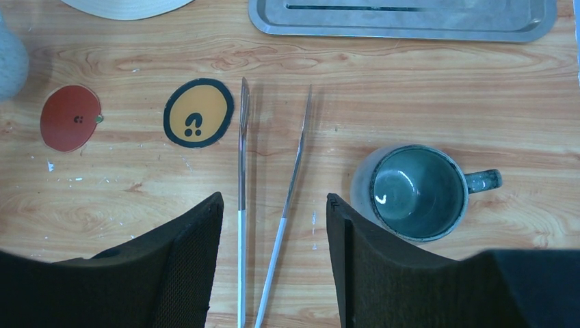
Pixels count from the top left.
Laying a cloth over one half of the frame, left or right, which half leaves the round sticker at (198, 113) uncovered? Right.
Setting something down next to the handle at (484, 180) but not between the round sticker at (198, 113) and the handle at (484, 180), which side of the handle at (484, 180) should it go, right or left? Right.
